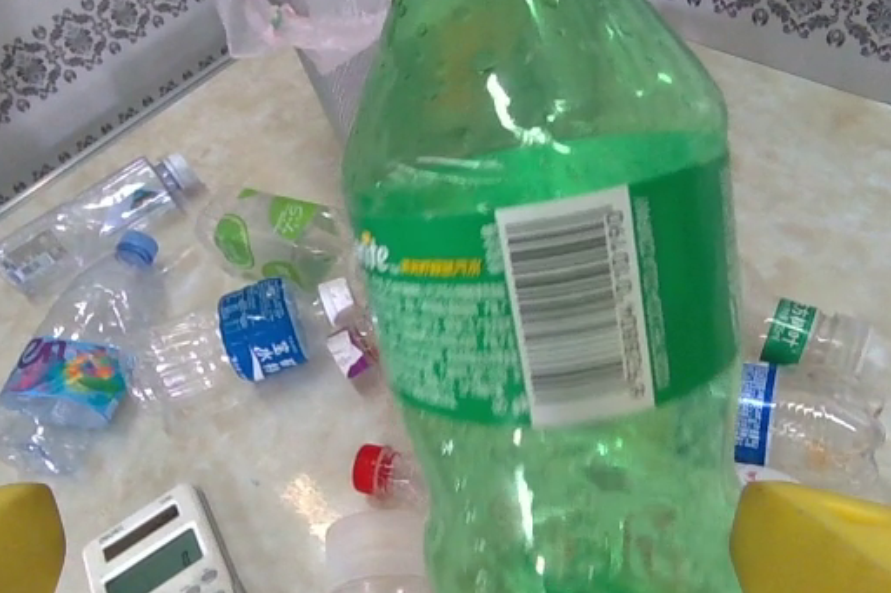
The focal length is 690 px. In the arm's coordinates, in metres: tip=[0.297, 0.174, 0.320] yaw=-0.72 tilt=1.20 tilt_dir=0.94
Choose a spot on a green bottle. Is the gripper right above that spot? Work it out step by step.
Green bottle: pixel (533, 183)
Where the gripper would land: below the picture
Error right in the picture ≈ 0.025 m
Error up in the picture ≈ 0.030 m
Picture right, in the arm's axes = (cos(yaw), sin(yaw)) = (cos(-0.72), sin(-0.72)) = (0.752, -0.659)
Picture up, in the arm's axes = (-sin(yaw), cos(yaw)) = (0.659, 0.752)
Move = error right · picture right + error up · picture up = 0.025 · (0.752, -0.659) + 0.030 · (0.659, 0.752) = (0.039, 0.006) m
New position = tip + move = (0.297, 0.174) + (0.039, 0.006) = (0.336, 0.180) m
Distance to move = √(0.039² + 0.006²) = 0.039 m
Lined up (within 0.02 m)? 0.039 ≥ 0.02, so no
